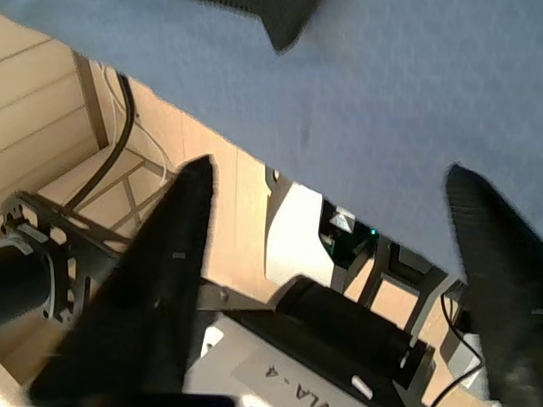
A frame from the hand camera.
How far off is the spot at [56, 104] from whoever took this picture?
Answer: 150.4 centimetres
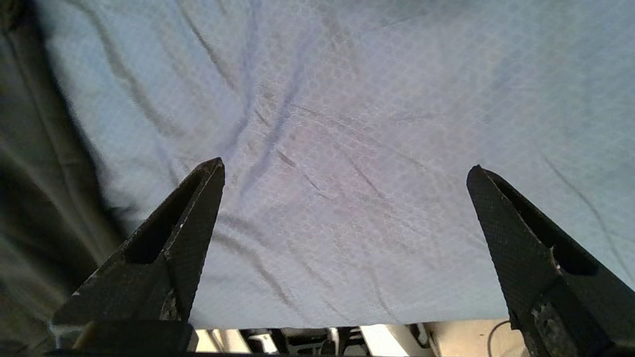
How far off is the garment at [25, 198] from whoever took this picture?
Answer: 34.1 centimetres
